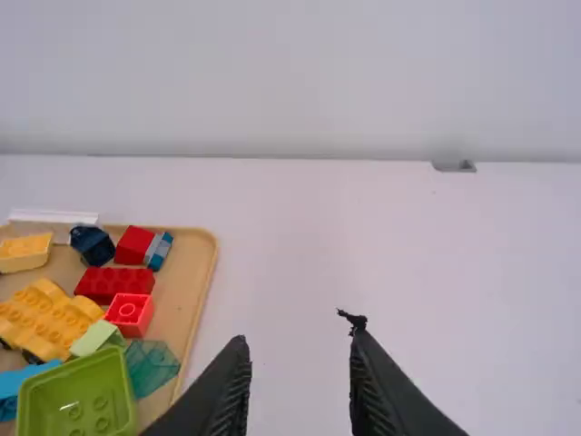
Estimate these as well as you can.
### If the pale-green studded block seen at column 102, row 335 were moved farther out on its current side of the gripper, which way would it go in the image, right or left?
Left.

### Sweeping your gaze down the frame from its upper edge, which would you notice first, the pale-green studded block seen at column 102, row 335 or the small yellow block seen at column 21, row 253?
The small yellow block.

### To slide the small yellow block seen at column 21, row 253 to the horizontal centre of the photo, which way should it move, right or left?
Right.

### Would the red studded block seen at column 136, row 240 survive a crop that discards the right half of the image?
Yes.

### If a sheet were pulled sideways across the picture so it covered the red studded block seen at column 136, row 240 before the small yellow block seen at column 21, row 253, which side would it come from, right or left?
Right.

